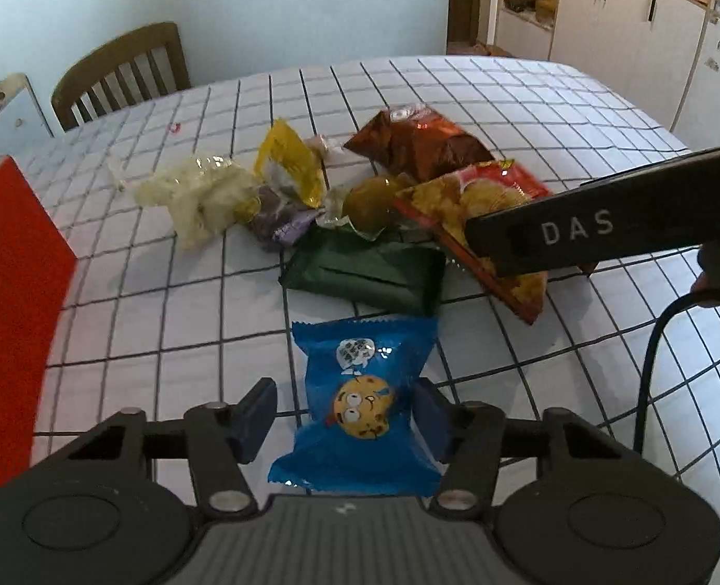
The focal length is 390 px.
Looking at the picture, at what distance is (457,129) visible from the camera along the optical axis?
0.243m

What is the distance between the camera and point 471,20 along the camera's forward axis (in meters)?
2.357

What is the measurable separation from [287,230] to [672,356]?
0.257 metres

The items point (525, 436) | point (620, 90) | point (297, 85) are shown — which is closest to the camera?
point (525, 436)

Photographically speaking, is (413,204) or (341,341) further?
(413,204)

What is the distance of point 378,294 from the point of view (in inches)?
8.14

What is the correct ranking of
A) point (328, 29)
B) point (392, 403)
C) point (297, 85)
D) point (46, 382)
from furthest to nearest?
1. point (328, 29)
2. point (297, 85)
3. point (46, 382)
4. point (392, 403)

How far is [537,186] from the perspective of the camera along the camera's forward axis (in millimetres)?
193

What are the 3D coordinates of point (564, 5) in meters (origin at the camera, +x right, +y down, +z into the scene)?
(1.206, -1.651, 1.554)

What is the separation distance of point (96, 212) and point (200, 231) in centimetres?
13.8

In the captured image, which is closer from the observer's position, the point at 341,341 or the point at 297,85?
the point at 341,341

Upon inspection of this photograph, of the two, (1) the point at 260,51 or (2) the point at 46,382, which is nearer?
(2) the point at 46,382

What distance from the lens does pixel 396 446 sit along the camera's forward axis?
0.445 ft

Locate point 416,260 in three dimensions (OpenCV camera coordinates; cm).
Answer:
(3.2, -1.8, 21.8)

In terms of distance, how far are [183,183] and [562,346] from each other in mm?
249

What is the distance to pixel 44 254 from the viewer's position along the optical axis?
0.660 feet

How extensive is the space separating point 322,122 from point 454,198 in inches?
7.90

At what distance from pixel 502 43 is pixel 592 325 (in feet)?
9.724

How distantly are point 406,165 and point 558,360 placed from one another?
0.508ft

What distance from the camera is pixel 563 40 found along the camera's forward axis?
67.63 inches

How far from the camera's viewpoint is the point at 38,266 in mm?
195

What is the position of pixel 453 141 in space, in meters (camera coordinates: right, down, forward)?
(0.062, -0.099, 0.238)

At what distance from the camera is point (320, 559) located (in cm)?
4.6
